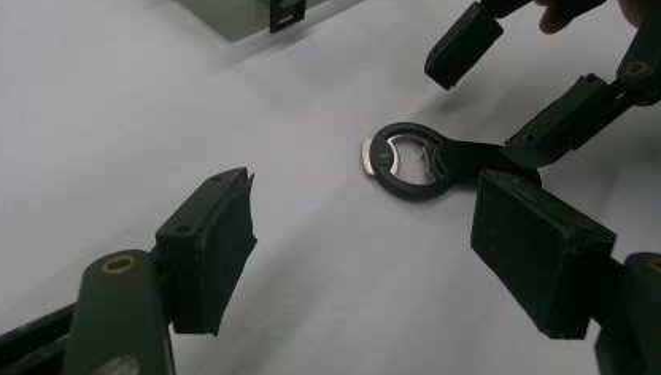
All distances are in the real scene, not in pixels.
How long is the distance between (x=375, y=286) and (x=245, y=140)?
0.304ft

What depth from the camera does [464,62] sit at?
7.48 inches

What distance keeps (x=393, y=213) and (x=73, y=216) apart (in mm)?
135

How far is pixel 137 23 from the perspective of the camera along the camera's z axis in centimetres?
19.8

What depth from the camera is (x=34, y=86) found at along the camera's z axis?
0.533 feet

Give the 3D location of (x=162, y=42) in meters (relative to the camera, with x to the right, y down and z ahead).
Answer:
(-0.095, -0.083, 0.194)

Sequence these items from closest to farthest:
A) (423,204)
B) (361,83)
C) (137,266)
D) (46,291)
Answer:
1. (137,266)
2. (46,291)
3. (423,204)
4. (361,83)

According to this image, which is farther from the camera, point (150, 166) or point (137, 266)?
point (150, 166)

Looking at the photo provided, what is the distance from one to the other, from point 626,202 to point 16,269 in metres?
0.301

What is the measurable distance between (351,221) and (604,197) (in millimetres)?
159

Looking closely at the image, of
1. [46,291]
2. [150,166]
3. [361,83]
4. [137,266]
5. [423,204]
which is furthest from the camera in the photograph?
[361,83]

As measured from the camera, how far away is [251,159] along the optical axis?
0.165 meters

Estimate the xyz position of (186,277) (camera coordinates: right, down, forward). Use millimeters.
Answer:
(-30, 19, 71)

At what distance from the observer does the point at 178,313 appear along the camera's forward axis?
0.073 meters

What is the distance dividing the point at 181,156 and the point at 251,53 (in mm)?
83

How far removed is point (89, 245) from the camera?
0.130 meters

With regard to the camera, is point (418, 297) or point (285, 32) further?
point (285, 32)

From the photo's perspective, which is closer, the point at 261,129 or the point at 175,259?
the point at 175,259

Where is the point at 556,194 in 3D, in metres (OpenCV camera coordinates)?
(0.130, 0.004, 0.198)

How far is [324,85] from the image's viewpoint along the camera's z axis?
203 mm

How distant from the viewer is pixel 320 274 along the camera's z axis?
14.3 centimetres

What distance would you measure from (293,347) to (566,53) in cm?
31.2

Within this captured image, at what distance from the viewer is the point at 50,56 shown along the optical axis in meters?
0.173
